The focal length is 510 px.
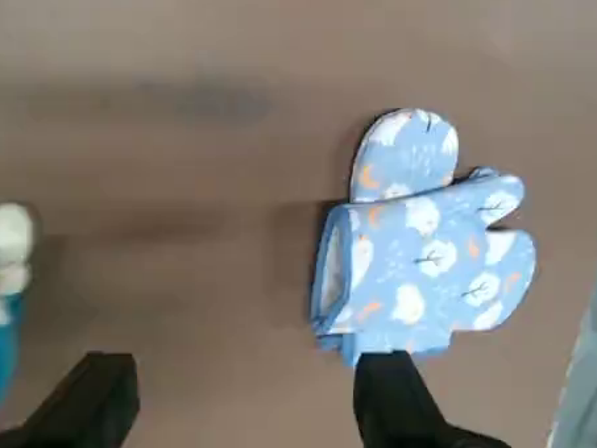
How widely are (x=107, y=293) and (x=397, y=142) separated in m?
0.280

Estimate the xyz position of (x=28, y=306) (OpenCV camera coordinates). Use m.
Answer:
(-0.217, 0.066, 0.403)

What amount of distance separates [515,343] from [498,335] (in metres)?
0.034

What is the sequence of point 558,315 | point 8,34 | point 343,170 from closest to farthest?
1. point 8,34
2. point 343,170
3. point 558,315

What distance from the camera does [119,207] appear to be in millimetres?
402

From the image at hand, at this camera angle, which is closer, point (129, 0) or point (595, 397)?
point (129, 0)

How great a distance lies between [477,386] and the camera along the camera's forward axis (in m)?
0.636

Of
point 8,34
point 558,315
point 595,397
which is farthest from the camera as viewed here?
point 595,397

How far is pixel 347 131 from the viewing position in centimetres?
45.3

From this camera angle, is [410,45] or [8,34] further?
[410,45]

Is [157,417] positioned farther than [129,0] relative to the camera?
Yes

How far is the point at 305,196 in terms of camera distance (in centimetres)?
46.1

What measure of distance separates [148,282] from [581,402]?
84.87 inches

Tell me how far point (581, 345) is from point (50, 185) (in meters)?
2.056

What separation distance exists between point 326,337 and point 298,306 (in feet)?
0.157

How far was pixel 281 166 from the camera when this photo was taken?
442 millimetres

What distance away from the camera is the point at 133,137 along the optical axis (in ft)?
1.273

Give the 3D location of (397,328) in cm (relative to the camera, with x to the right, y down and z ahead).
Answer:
(9.8, 10.4, 51.6)

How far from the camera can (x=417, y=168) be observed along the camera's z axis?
46.9 cm

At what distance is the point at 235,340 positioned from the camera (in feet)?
1.593

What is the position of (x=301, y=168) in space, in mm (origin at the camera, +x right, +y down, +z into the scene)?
(2, -50, 449)

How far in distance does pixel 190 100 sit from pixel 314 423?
1.206 feet

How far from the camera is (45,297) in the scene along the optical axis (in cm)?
40.6
